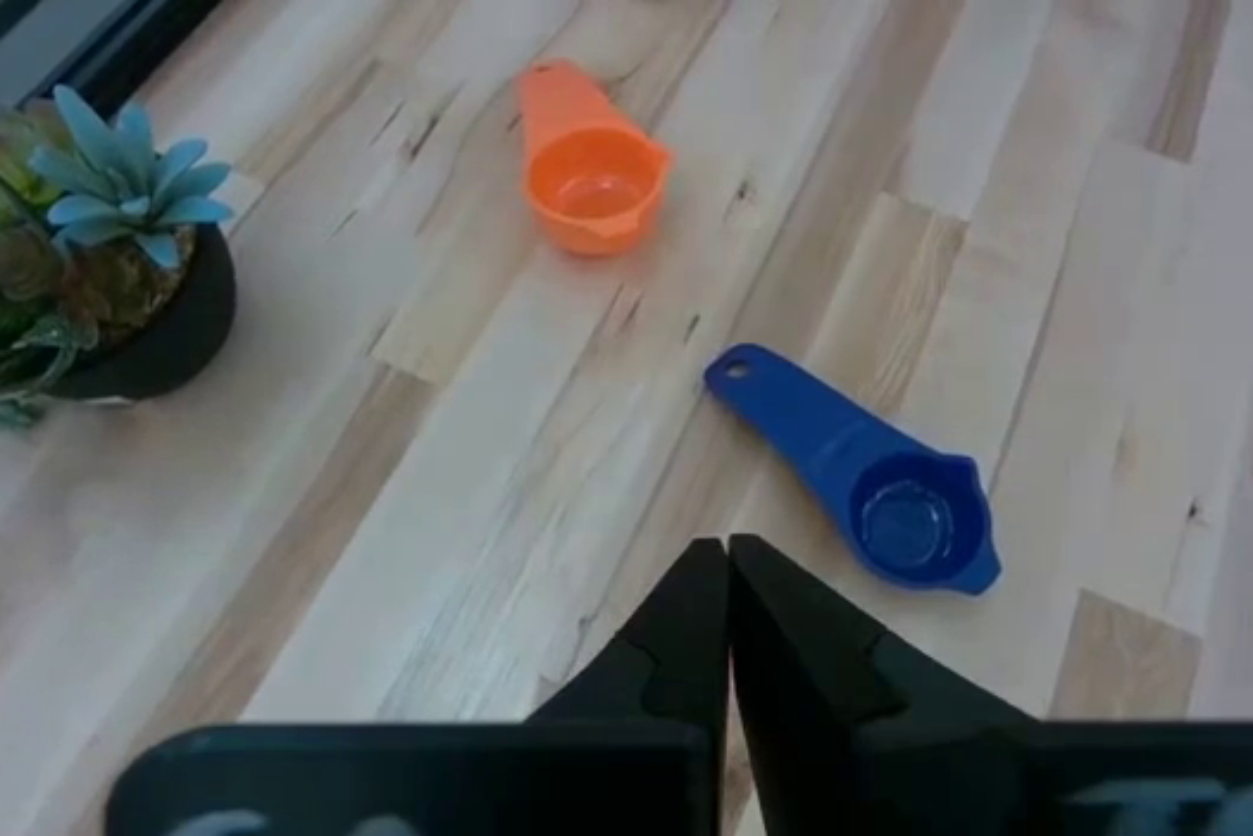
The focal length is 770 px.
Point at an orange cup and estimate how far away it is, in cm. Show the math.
Location: (594, 165)
Edge pixels: (534, 208), (620, 115)
Size in pixels = √((620 - 534)² + (208 - 115)²) = 127 px
True size ≈ 5.8 cm
Distance from the camera = focal length × true size / size in pixels = 770 × 5.8 / 127 = 35.2 cm
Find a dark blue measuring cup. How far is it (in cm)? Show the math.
Location: (896, 489)
Edge pixels: (742, 418), (997, 557)
Size in pixels = √((997 - 742)² + (557 - 418)²) = 290 px
True size ≈ 10.7 cm
Distance from the camera = focal length × true size / size in pixels = 770 × 10.7 / 290 = 28.4 cm
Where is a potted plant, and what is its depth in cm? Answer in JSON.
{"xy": [60, 289], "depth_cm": 23.5}
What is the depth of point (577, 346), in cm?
33.4
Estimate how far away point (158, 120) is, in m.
0.38
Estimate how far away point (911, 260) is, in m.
0.35
